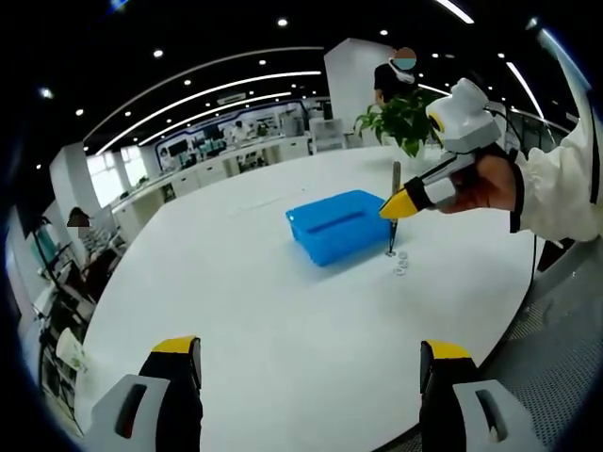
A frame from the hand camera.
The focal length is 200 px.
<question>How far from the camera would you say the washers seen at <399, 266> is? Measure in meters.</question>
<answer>0.272 meters, roughly.</answer>
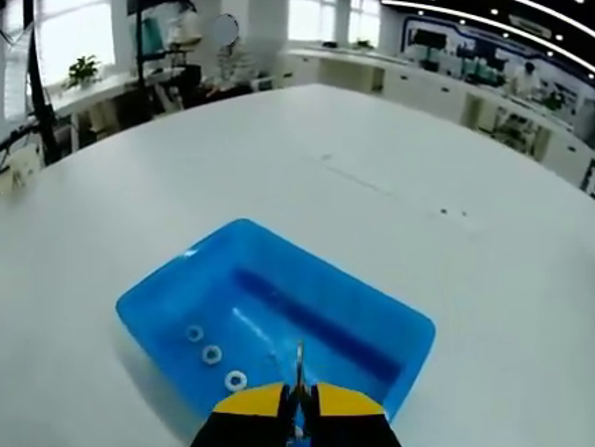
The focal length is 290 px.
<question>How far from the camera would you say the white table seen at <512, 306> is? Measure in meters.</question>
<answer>0.220 meters, roughly.</answer>
